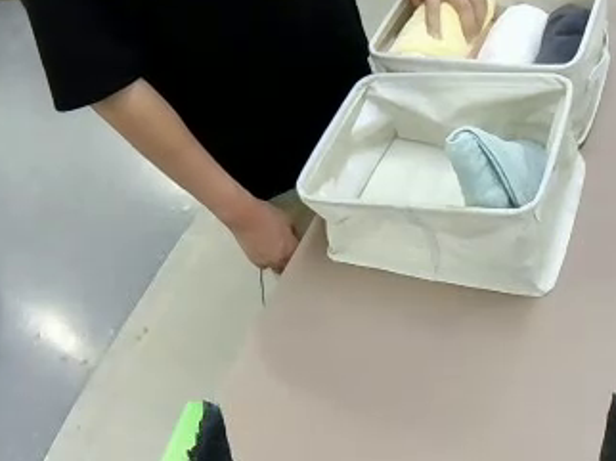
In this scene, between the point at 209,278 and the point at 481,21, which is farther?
the point at 209,278

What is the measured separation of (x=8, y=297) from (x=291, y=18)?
2.099 m

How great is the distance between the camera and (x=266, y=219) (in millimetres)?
898

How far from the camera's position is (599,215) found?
761 mm

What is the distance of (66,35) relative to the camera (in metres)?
0.689

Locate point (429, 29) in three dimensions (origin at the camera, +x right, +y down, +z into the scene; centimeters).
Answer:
(16.0, -27.5, 90.3)

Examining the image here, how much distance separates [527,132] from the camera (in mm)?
808

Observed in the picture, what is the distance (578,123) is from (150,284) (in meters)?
1.758

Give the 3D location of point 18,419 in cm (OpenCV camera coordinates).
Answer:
(-97.6, 60.7, 210.7)

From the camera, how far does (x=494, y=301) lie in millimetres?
736

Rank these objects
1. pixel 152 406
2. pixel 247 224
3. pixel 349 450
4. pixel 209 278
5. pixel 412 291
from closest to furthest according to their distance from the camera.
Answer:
1. pixel 349 450
2. pixel 412 291
3. pixel 247 224
4. pixel 152 406
5. pixel 209 278

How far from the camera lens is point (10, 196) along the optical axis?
2.948 metres

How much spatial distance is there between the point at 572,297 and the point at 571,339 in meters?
0.053

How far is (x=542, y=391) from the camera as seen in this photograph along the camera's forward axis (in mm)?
652

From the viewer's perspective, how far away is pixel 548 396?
646 millimetres

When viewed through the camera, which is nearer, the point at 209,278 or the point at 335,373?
the point at 335,373

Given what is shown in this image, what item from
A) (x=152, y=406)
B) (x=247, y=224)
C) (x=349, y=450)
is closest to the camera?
(x=349, y=450)

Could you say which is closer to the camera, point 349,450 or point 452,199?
point 349,450

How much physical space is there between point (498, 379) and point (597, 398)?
0.345ft

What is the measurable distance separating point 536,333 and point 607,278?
0.105 meters

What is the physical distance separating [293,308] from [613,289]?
0.371m

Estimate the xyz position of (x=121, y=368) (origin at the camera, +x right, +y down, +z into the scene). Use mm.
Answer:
(-599, 427, 2114)

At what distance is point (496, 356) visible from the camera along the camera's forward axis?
69.5cm
